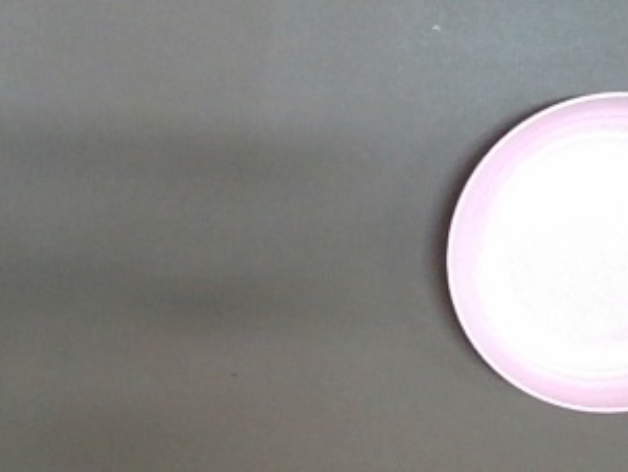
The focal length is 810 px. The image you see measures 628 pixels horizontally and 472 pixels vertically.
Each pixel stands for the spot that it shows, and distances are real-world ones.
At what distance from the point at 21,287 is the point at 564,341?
365 mm

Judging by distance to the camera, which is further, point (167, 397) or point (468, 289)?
point (167, 397)

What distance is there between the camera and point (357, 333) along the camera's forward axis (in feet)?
1.765

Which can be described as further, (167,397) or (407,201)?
(167,397)

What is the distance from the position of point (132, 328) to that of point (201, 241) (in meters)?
0.080

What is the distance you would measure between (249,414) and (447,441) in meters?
0.136

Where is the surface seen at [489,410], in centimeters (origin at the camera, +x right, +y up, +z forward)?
(11.6, -11.6, 54.0)

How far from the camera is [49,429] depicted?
22.42 inches

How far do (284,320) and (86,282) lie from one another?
138 mm

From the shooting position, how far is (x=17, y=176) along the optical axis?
1.765 feet

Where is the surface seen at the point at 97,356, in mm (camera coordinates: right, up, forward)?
(-151, -83, 556)

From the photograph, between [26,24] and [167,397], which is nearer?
[26,24]

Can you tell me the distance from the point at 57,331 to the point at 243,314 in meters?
0.132

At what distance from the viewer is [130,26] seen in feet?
1.686

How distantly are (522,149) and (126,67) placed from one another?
255 millimetres

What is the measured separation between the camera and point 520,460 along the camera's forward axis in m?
0.544

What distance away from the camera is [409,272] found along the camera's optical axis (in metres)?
0.528

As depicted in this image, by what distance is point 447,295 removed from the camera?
20.82 inches

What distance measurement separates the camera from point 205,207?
531 mm

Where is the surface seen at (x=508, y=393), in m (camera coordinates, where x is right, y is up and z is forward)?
(0.128, -0.104, 0.537)

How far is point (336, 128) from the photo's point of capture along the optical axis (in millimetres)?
515
